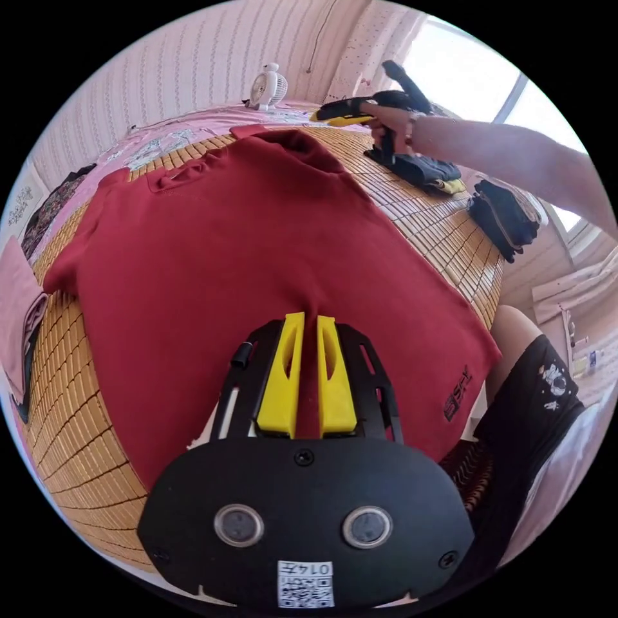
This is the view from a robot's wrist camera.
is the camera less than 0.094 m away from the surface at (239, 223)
No.

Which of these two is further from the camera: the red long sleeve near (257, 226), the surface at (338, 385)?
The red long sleeve near (257, 226), by depth.

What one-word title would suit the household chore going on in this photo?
Laundry

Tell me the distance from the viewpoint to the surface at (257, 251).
About 0.184 m from the camera.

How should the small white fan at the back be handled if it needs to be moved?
Make sure it is switched off, then lift it by its base or stand and keep clear of the blades.

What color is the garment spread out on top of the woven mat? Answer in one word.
Red

